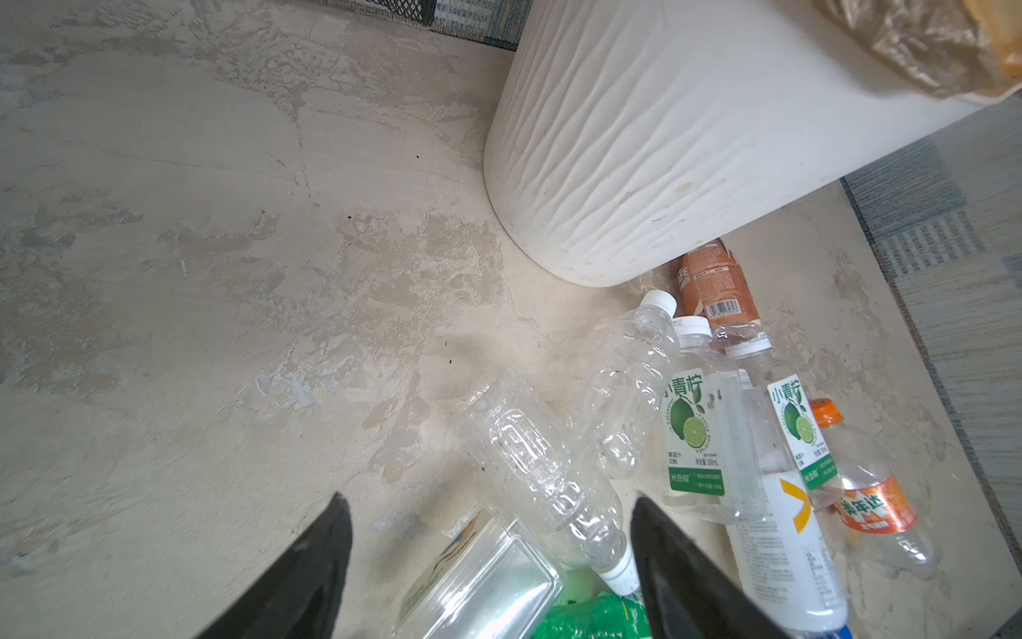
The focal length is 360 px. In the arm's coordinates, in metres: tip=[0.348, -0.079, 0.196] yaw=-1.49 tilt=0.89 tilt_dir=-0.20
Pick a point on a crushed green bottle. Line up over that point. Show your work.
Crushed green bottle: at (604, 617)
Where the gripper would land: (403, 481)
Error right in the picture ≈ 0.138 m
Error up in the picture ≈ -0.080 m
Picture right, in the arm's axes = (cos(yaw), sin(yaw)) = (cos(-1.49), sin(-1.49)) = (0.081, -0.997)
Picture up, in the arm's axes = (-sin(yaw), cos(yaw)) = (0.997, 0.081)
Move = error right * picture right + error up * picture up = 0.138 * (0.081, -0.997) + (-0.080) * (0.997, 0.081) = (-0.069, -0.144) m
New position = tip + move = (0.348, -0.079) + (-0.069, -0.144) = (0.279, -0.223) m
Length of the move = sqrt((-0.069)^2 + (-0.144)^2) = 0.160 m
Already lined up (within 0.02 m)? 0.160 >= 0.02, so no
